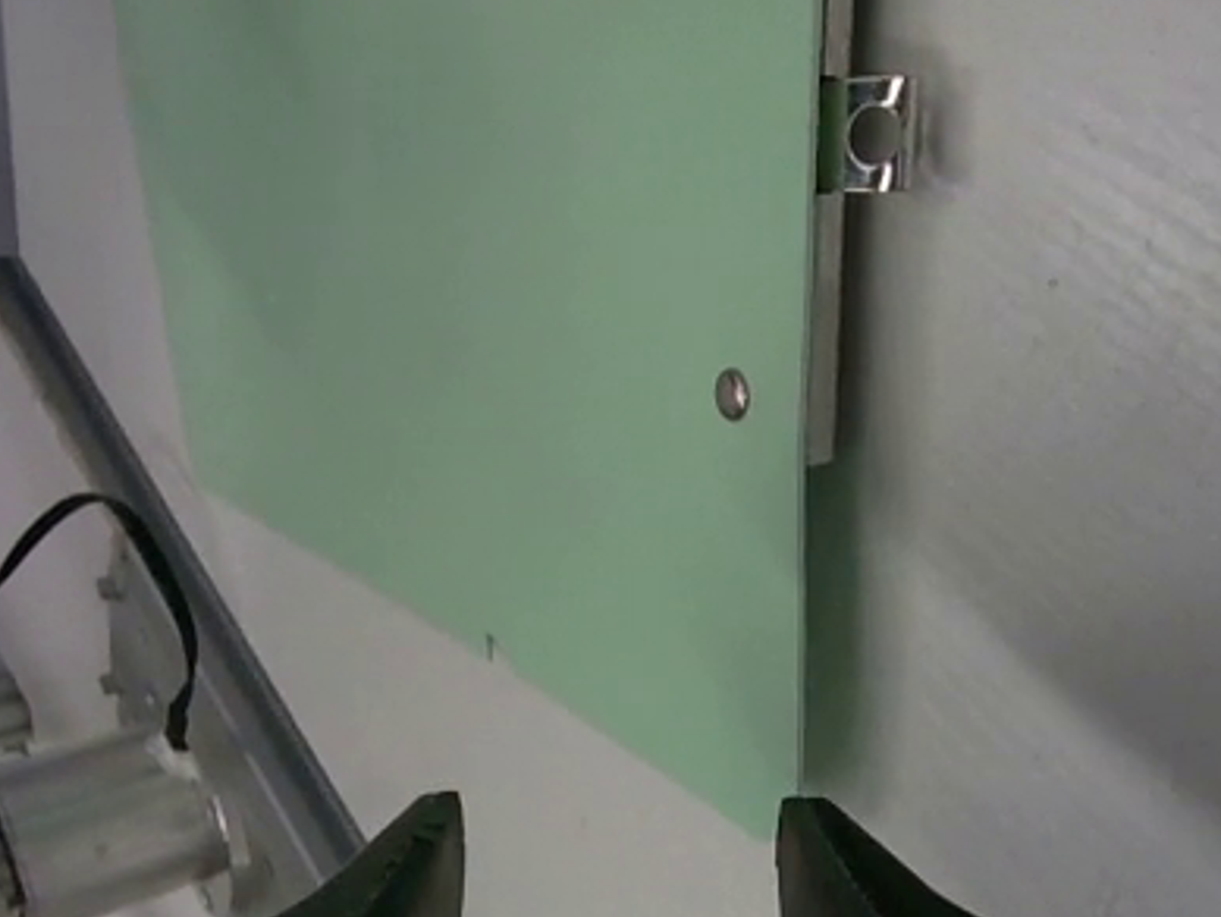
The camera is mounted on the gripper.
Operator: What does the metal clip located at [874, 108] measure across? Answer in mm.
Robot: 13 mm
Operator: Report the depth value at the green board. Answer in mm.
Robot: 239 mm
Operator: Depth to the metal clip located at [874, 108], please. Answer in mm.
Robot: 155 mm
